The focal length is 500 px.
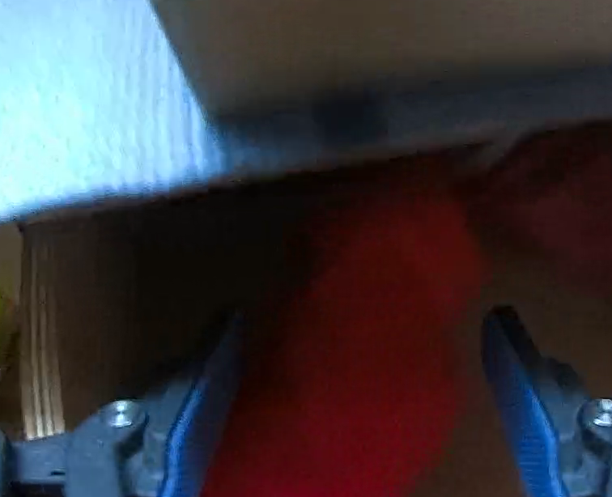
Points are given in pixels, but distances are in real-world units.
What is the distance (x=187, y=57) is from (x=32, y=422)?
8.4 cm

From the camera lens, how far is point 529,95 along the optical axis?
3.11 inches

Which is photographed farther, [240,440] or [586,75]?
[240,440]

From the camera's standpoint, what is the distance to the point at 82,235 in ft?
0.391

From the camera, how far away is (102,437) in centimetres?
7.6

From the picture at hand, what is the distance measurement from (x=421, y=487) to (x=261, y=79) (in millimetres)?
132

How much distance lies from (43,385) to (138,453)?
3.6cm

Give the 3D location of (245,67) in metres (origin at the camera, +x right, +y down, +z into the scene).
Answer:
(-0.009, -0.026, 0.068)

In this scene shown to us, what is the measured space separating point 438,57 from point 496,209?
0.091 meters

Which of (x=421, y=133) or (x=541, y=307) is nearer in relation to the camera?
(x=421, y=133)

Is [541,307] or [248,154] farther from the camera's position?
[541,307]

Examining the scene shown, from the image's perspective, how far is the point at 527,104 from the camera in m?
0.079

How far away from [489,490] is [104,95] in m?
0.154

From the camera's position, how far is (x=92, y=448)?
2.88 inches

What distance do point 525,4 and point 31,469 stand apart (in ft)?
0.371

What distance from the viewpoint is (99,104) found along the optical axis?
8.5 cm

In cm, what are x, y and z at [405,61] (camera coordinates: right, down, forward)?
(1.6, -2.9, 7.3)

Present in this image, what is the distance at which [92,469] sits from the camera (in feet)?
0.225

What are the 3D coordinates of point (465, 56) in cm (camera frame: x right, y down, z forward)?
(2.6, -3.1, 7.3)

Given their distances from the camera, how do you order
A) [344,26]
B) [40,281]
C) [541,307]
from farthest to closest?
[541,307] → [40,281] → [344,26]

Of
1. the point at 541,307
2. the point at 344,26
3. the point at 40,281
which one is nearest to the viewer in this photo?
the point at 344,26

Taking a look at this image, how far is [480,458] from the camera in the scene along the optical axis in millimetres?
143

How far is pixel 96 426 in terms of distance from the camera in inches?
3.08
